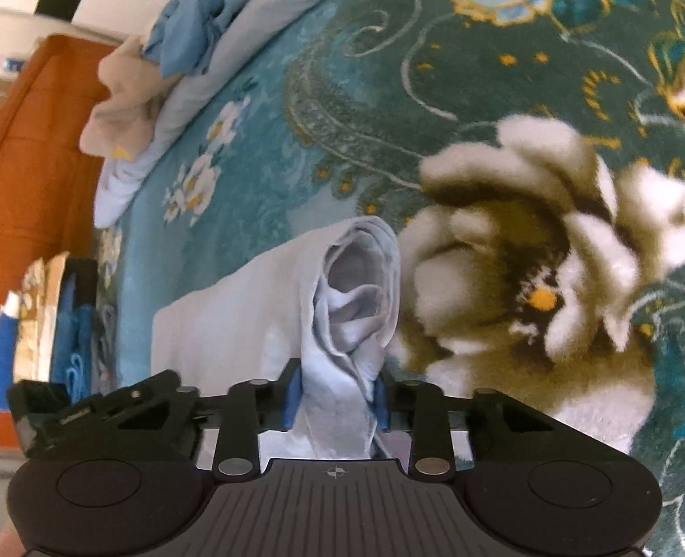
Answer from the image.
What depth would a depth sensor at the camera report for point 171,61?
31.4 cm

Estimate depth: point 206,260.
31.8 cm

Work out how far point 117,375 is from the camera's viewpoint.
51.1 cm

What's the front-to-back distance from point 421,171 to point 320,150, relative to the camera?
5.7 cm

